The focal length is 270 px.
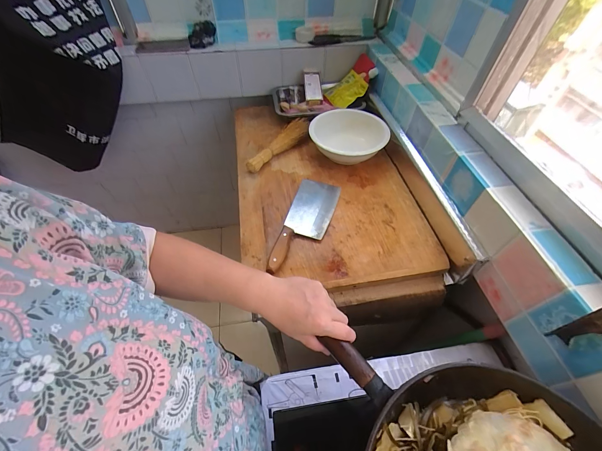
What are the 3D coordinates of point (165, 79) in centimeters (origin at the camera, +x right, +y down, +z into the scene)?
(-42.6, -46.0, 85.5)

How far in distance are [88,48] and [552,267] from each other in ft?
3.667

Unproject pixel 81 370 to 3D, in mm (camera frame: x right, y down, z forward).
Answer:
(-157, 104, 194)

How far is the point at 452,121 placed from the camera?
2.044 feet

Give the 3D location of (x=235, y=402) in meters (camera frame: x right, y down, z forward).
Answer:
(-0.078, 0.213, 0.327)

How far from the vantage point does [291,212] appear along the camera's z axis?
25.63 inches

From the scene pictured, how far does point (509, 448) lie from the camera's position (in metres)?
0.320

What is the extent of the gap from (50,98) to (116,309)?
2.968 feet

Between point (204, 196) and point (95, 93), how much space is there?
64.8 centimetres

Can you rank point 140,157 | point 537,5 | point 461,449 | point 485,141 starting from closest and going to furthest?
point 461,449 → point 537,5 → point 485,141 → point 140,157

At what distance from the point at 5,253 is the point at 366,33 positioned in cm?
138.5

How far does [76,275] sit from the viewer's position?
232 mm

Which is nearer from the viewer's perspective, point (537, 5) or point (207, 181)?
point (537, 5)

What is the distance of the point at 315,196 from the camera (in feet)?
2.278

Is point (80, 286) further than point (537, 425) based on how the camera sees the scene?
No

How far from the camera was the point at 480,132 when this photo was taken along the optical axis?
56.2 cm

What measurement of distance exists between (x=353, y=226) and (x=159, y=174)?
97.7 cm

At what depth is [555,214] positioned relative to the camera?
17.87 inches

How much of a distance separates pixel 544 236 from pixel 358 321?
14.93 inches

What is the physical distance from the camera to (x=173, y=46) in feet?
2.610

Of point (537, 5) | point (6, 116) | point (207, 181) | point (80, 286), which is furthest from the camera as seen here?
point (207, 181)

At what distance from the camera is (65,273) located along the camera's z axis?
226mm

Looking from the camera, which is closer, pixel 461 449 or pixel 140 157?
pixel 461 449
